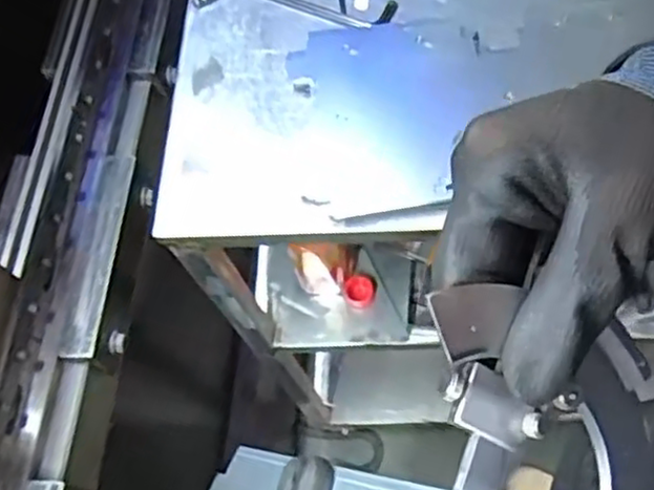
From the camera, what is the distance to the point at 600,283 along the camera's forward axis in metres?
0.220

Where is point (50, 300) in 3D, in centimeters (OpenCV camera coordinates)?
(-23.9, 4.8, 68.5)

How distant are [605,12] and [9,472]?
0.661 meters

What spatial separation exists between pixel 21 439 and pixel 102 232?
18.8 centimetres

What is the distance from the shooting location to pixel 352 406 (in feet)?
4.815

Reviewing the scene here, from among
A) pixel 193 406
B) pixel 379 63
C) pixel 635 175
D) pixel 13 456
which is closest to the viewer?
pixel 635 175

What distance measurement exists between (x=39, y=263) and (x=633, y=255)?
0.554m

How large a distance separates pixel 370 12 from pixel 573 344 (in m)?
0.587

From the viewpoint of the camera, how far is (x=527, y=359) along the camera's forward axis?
22.7 centimetres

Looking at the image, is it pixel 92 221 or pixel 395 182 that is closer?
pixel 395 182

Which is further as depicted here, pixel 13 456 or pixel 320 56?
pixel 320 56

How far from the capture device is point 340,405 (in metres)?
1.467

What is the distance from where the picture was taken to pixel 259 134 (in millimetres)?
708

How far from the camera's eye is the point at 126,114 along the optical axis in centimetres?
78.6

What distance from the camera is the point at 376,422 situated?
1.484 meters

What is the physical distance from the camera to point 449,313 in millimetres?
232

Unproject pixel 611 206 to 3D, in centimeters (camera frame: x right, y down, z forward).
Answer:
(8.9, -1.2, 22.5)

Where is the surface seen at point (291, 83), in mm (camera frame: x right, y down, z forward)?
(-32, -154, 711)

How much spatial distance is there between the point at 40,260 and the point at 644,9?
0.606 meters

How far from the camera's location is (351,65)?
0.700m

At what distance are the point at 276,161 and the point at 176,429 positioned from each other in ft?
2.926

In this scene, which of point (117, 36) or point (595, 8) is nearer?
point (595, 8)

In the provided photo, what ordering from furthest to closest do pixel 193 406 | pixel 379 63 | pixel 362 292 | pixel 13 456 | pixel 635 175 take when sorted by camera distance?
pixel 193 406 → pixel 362 292 → pixel 379 63 → pixel 13 456 → pixel 635 175
